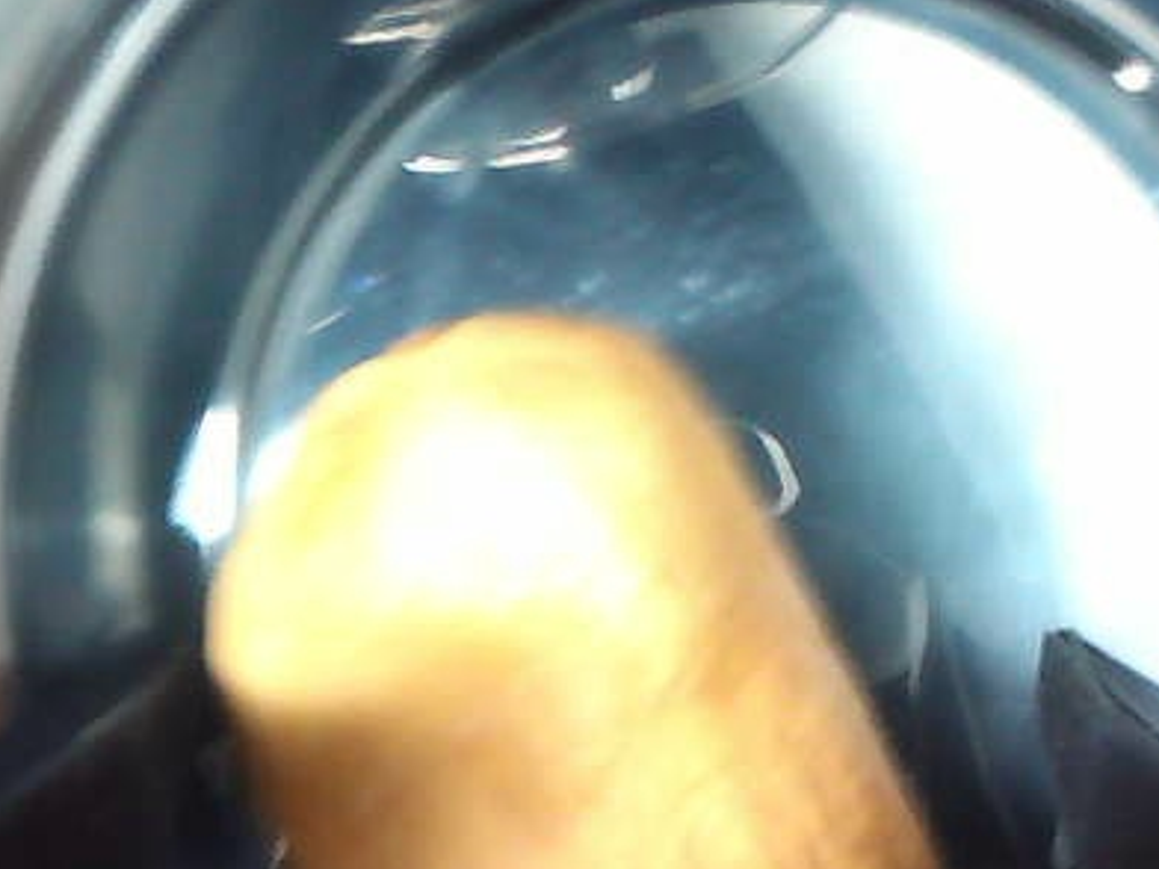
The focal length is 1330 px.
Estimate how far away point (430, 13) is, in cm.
16.2
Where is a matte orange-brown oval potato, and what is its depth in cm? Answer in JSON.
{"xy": [569, 764], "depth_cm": 9.9}
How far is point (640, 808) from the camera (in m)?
0.099
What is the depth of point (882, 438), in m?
0.167
